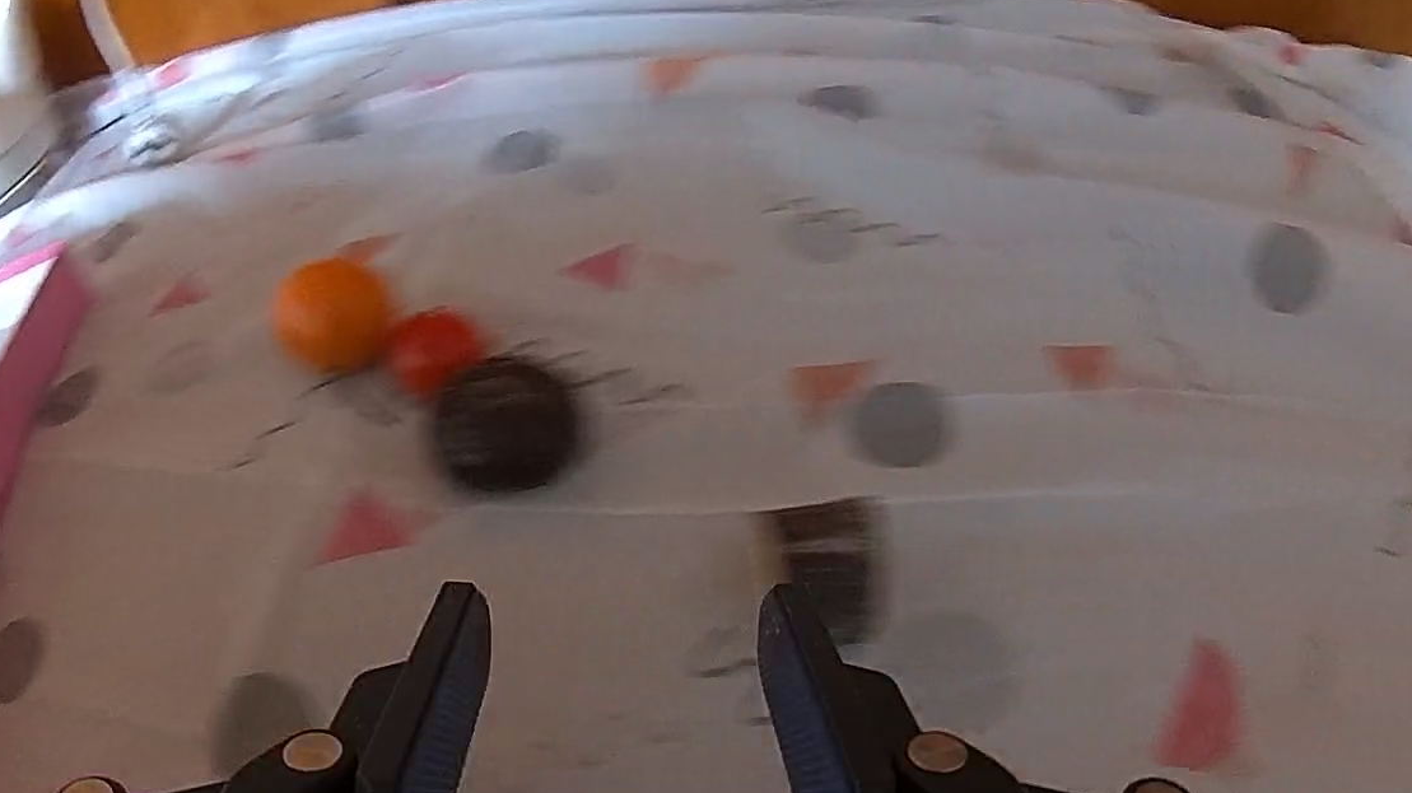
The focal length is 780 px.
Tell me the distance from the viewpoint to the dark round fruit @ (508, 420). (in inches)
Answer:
8.0 in
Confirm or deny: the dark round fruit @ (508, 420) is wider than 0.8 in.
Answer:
yep
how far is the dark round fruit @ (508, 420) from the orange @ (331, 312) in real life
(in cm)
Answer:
7.5 cm
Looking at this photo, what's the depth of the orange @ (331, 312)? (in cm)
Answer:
23.1 cm
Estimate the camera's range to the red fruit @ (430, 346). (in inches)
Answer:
9.0 in
